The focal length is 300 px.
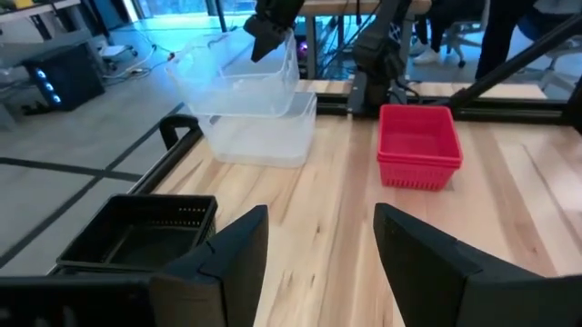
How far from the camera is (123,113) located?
2680 mm

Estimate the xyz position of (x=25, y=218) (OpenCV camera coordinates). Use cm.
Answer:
(-157.8, 30.4, 171.0)

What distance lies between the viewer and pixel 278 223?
0.426 metres

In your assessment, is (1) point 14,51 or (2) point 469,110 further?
(1) point 14,51

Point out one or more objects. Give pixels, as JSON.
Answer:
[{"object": "clear basket", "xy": [238, 66]}]

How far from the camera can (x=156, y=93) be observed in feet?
9.769

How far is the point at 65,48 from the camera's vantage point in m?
2.783

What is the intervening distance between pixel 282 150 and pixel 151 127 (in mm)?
2262

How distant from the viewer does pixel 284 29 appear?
18.19 inches

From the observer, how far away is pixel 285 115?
473 mm

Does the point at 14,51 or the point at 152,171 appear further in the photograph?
the point at 14,51

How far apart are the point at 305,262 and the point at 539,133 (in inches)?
19.76

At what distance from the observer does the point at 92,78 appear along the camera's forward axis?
3005 mm

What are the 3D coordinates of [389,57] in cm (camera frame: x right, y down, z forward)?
(18.2, -20.7, 55.6)

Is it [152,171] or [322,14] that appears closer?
[152,171]

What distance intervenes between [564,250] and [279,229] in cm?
35.4

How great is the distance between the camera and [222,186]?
50.2 centimetres

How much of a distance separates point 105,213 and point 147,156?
1882 millimetres
